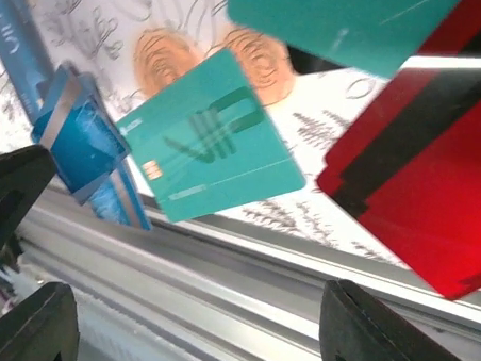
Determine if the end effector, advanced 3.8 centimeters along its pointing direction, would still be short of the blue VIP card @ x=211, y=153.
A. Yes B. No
A
